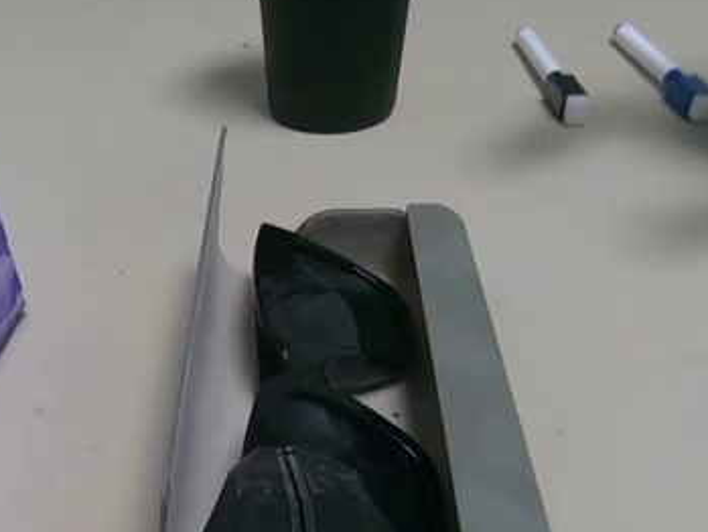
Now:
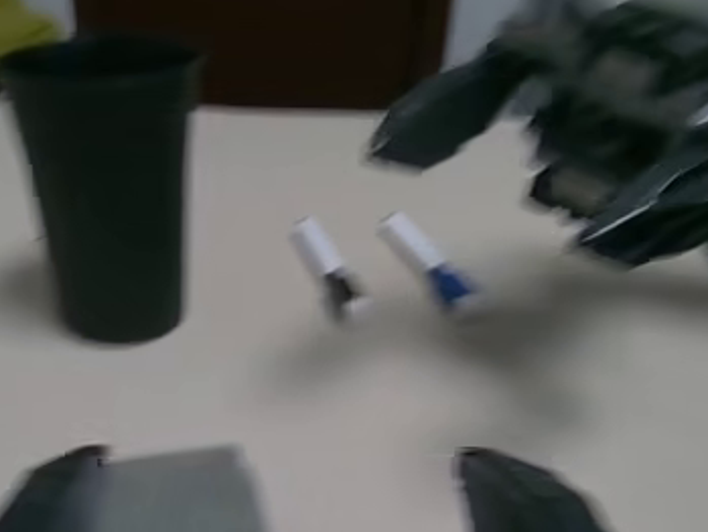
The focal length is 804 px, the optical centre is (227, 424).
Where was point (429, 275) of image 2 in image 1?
[664, 79]
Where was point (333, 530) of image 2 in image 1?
[544, 287]
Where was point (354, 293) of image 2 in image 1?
[579, 91]
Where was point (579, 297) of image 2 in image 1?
out of view
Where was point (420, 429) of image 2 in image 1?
[643, 210]
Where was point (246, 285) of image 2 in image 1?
[459, 85]
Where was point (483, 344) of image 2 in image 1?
out of view
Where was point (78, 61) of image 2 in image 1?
out of view
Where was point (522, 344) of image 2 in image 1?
out of view
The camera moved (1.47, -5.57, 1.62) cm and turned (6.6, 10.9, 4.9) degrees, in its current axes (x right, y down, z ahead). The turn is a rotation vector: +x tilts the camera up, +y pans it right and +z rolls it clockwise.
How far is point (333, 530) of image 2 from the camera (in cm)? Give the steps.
In image 1: (544, 287)
Lens distortion: small
Without the rotation = (544, 287) rotated by (-6.6, -10.9, -4.9) degrees = (367, 367)
Shift in y = 367 - 530 = -163 px
Pixels from centre = 367 - 424 = -57 px
Depth = (focal length * move down - pixels from centre * move ahead) / shift = (804 * (-5.57) - (-57) * 1.62) / (-163) = (-4478.28 - (-92.34)) / (-163) = -4385.94 / (-163) = 26.9 cm
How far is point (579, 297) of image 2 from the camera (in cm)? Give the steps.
In image 1: out of view, so can't triangulate
Estimated depth: about 39.4 cm
